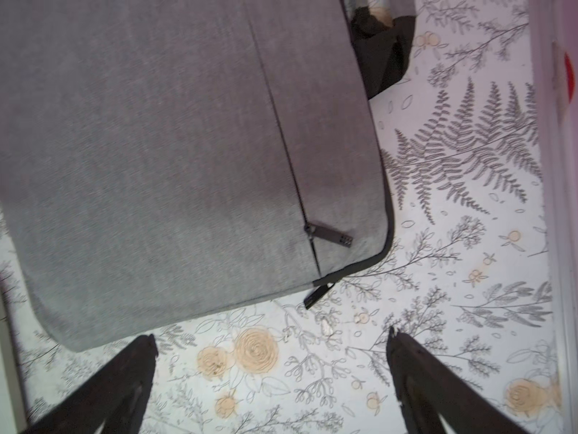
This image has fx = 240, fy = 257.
Operator: the depth at the point at (215, 20) in m?
Robot: 0.166
Operator: How much distance separates the camera from the point at (121, 53) in m?
Robot: 0.163
Operator: In terms of depth, which comes first from the camera: the point at (408, 314) or the point at (309, 89)?
Robot: point at (309, 89)
